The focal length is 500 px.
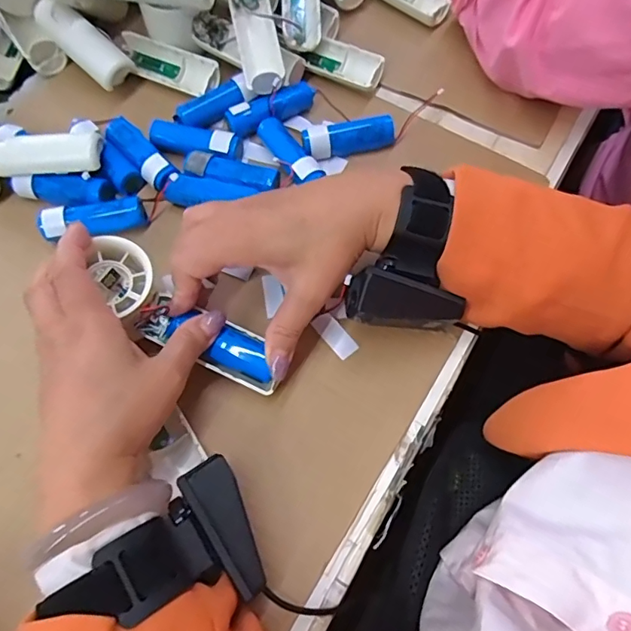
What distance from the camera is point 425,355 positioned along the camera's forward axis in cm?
34.0

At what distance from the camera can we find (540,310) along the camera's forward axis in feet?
1.015

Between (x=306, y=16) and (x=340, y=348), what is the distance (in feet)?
0.959

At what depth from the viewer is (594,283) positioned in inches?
11.65

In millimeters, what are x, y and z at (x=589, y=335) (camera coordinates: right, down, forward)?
(176, 13, 321)

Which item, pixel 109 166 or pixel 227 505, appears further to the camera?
pixel 109 166

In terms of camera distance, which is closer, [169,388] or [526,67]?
[169,388]

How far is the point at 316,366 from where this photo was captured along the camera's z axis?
33.4cm

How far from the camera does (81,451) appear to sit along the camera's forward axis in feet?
0.762

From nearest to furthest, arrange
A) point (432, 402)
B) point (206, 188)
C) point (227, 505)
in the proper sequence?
1. point (227, 505)
2. point (432, 402)
3. point (206, 188)

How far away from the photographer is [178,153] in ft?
1.314

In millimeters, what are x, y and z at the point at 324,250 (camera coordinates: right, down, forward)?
(5, -37, 287)

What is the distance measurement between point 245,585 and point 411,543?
149 millimetres

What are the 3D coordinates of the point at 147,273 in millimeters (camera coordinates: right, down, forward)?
(-106, -26, 313)

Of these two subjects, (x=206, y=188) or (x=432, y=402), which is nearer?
(x=432, y=402)

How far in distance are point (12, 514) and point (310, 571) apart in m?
0.183

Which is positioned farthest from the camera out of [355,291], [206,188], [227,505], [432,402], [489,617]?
[206,188]

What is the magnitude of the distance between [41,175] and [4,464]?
0.206 meters

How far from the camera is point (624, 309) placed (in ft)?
0.998

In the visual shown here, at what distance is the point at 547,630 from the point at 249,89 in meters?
0.398

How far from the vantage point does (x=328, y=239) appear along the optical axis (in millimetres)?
286

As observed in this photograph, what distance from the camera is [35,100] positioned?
0.438 meters

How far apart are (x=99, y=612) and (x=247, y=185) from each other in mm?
278
